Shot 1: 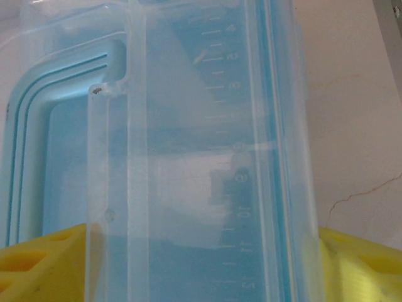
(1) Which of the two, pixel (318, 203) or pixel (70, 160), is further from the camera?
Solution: pixel (70, 160)
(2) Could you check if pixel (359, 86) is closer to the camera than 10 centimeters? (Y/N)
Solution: N
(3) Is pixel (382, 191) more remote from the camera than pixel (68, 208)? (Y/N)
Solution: N
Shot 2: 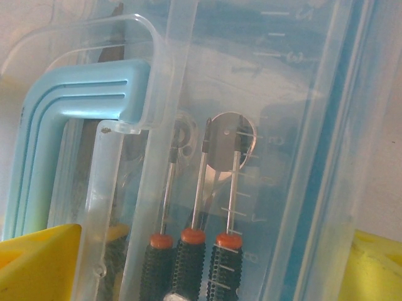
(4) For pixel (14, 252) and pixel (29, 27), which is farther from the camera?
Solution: pixel (29, 27)
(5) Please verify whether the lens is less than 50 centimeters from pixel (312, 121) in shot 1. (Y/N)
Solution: Y
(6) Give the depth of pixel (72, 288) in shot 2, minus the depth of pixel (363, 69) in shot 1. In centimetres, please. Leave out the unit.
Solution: -10.8
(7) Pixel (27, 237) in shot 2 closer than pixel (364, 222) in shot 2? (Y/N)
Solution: Y
